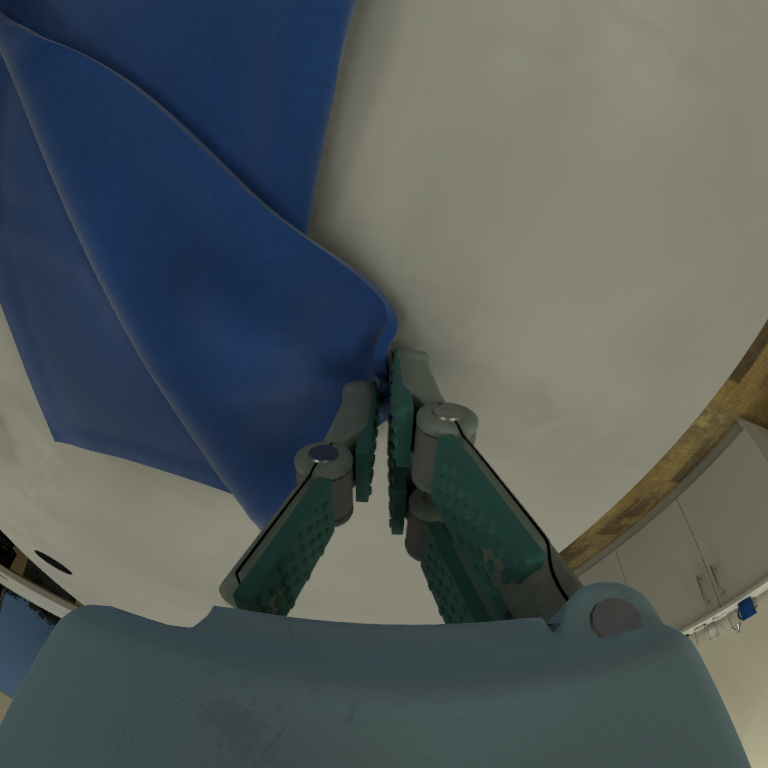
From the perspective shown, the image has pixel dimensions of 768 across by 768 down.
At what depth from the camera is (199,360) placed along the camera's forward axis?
4.92 inches

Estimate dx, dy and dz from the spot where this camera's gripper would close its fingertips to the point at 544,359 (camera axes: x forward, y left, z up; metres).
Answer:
(0.021, -0.068, 0.024)

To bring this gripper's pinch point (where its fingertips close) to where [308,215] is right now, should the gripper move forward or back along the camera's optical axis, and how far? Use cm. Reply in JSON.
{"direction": "back", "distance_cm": 2.0}

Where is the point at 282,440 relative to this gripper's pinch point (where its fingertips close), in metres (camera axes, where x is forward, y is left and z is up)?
(0.034, 0.045, -0.011)

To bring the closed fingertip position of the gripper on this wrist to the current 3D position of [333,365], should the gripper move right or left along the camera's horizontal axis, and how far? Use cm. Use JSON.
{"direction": "left", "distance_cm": 2.0}

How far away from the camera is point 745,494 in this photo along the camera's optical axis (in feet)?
3.536

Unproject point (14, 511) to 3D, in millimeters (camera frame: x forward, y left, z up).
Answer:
(309, 487, -168)

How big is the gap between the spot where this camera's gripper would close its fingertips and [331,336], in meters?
0.038

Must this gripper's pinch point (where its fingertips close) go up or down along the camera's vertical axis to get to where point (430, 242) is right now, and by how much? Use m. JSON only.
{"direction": "up", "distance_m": 0.062}

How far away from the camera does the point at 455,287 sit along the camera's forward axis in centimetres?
13.2

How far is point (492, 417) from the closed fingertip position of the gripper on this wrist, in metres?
0.067

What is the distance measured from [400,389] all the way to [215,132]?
0.096 metres

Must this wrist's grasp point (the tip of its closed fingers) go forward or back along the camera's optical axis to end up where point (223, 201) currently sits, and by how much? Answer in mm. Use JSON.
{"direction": "back", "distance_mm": 34}

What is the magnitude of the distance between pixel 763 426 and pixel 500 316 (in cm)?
226.8

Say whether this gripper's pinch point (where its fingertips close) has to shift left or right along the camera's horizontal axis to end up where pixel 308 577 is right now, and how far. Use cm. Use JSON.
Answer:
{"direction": "left", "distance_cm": 1.7}

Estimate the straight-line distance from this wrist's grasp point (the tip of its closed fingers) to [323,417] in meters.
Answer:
0.046

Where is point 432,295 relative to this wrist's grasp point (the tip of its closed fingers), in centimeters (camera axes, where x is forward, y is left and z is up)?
(0.5, -1.8, 4.6)

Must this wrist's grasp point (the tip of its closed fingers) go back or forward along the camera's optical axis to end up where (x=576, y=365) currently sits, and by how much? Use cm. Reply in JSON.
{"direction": "forward", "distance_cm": 2.3}

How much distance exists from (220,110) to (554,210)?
0.112 metres

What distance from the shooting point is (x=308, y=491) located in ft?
0.266
